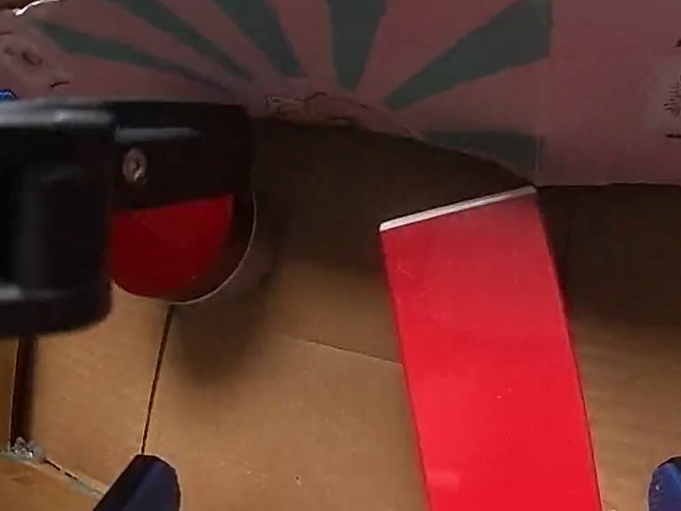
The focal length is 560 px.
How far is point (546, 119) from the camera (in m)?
0.130
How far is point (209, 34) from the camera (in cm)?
13.2
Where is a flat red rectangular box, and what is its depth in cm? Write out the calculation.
Pixel: (497, 410)
Endpoints: (413, 424), (583, 392)
Size in pixels = √((583 - 413)² + (424 - 392)²) = 173 px
Physical size ≈ 4.0 cm
Distance = focal length × physical size / size in pixels = 560 × 4.0 / 173 = 12.9 cm
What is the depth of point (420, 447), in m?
0.129
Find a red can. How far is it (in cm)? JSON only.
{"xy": [175, 247], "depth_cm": 14.0}
